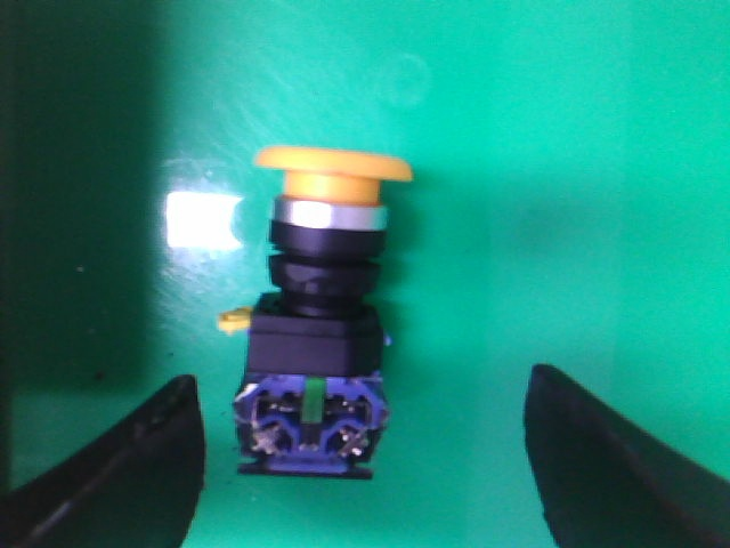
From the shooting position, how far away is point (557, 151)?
0.549 ft

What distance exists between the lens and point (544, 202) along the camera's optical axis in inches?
6.60

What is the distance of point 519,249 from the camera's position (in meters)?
0.168

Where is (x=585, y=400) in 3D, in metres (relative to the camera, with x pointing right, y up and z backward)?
(0.038, -0.024, -0.097)

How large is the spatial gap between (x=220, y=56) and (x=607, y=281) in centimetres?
13.0

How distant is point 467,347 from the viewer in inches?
6.57

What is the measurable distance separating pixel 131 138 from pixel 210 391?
0.072m

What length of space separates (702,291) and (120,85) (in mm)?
180

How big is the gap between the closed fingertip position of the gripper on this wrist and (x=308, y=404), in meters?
0.022

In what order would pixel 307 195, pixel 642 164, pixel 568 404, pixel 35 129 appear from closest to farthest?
1. pixel 568 404
2. pixel 307 195
3. pixel 35 129
4. pixel 642 164

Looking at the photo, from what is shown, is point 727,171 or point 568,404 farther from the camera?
point 727,171

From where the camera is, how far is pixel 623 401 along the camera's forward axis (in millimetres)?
173

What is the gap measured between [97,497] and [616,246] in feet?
0.498

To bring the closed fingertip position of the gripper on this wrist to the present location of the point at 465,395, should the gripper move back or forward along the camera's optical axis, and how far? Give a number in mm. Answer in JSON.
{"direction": "forward", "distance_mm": 51}

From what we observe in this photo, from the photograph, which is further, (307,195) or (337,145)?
(337,145)

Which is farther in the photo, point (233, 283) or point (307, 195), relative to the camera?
point (233, 283)

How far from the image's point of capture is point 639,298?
0.564 ft

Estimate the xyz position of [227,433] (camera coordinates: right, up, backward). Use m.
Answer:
(-0.038, -0.049, -0.160)

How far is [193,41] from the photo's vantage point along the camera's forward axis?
0.153m

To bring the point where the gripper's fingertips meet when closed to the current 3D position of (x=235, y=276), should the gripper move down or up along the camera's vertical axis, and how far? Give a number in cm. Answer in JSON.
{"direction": "up", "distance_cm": 2.7}

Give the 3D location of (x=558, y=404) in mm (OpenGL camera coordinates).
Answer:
(34, -25, -98)

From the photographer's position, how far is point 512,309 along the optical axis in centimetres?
16.8

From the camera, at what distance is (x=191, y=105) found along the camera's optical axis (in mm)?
154

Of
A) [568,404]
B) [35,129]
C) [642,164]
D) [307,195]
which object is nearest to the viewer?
[568,404]

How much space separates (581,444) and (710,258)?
114 mm

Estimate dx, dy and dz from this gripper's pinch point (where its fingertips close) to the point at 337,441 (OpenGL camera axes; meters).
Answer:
(-0.009, -0.012, -0.019)

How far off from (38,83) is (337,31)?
0.264 feet
